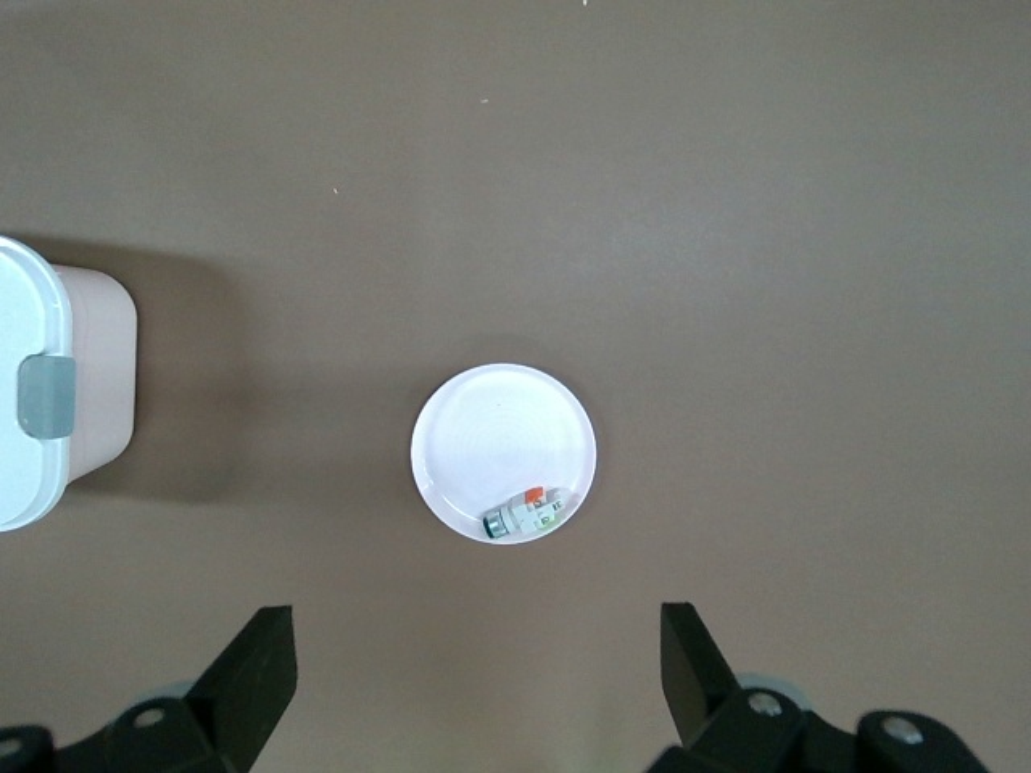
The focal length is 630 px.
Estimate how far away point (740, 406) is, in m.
0.625
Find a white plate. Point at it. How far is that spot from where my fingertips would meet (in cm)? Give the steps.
Where the fingertips would meet: at (478, 615), depth: about 16.4 cm
White plate: at (503, 430), depth: about 62.7 cm
Ahead = object depth - fingertip depth = 62.7 - 16.4 = 46.3 cm
Right of the fingertips: about -0.5 cm
Down from the fingertips: about -1.8 cm
Distance = sqrt(ahead^2 + right^2 + down^2) = sqrt(46.3^2 + (-0.5)^2 + (-1.8)^2) = 46.3 cm
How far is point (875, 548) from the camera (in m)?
0.641
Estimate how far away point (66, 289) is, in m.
0.507
